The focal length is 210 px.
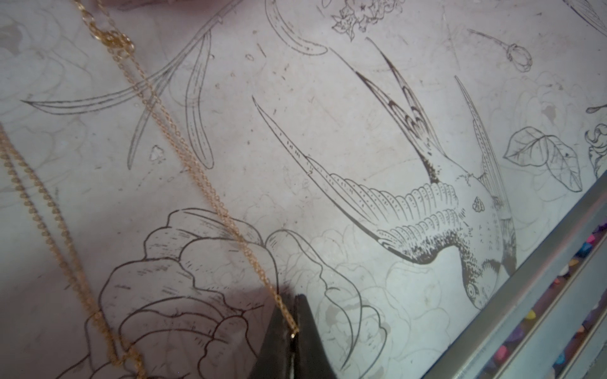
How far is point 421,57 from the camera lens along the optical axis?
0.133 metres

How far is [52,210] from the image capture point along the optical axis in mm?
85

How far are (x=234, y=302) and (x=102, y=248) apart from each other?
0.191 feet

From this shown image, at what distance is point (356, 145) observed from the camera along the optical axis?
0.382ft

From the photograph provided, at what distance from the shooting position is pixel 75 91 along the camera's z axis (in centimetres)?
9.3

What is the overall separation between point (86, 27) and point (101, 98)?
0.033 m

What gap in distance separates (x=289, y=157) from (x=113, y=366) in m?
0.108

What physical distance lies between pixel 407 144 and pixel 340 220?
0.059m

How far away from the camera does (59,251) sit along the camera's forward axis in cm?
8.5

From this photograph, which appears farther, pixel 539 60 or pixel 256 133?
pixel 539 60

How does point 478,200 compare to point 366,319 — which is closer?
point 366,319

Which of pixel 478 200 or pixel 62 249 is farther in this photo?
pixel 478 200

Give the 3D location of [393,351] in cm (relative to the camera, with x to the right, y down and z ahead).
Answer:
(5.0, 7.8, 10.6)

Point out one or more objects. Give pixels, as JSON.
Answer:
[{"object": "gold necklace", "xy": [197, 170]}]

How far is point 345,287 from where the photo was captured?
0.105 metres

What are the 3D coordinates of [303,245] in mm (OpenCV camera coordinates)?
(5, 27, 104)

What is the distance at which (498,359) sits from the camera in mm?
116

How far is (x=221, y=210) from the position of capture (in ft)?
0.323
